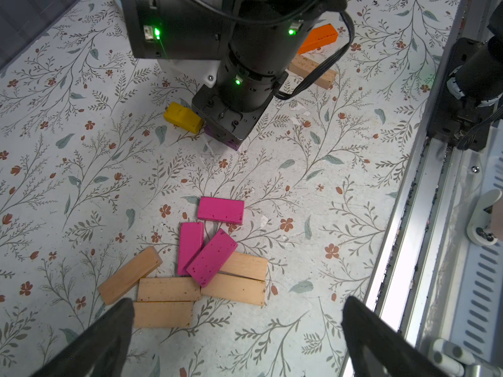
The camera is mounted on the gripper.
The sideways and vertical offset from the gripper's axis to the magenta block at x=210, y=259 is 3.0 cm left and 9.1 cm down.
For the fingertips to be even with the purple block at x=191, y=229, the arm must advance 15.7 cm.
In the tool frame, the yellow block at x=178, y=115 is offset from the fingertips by 8.9 cm left, 3.2 cm up and 28.0 cm forward.
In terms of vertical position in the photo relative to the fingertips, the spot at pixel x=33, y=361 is further down.
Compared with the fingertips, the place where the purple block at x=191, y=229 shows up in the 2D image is higher.
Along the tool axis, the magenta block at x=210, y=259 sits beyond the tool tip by 12.0 cm.
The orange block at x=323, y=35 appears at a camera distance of 36.8 cm.
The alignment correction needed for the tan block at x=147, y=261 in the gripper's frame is 11.0 cm left and 10.7 cm down.
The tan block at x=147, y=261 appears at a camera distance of 26.2 cm.
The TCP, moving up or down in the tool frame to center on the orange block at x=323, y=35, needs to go 14.2 cm up.
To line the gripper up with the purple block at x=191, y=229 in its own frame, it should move 5.7 cm left and 7.9 cm down.
